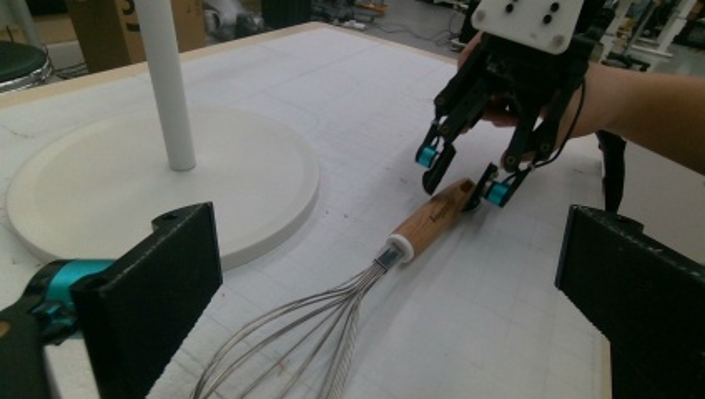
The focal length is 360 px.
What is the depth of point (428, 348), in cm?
19.5
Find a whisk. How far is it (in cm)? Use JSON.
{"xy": [286, 353], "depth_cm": 18.2}
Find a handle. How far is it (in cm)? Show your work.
Position in the image: (424, 225)
Edge pixels: (422, 206), (443, 228)
Span in the image = sqrt((443 - 422)^2 + (228 - 206)^2) = 30 px
True span: about 2.1 cm
Distance = focal length * true span / span in the image = 360 * 2.1 / 30 = 25.2 cm
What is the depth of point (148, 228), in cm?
22.0
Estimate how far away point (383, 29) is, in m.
3.318
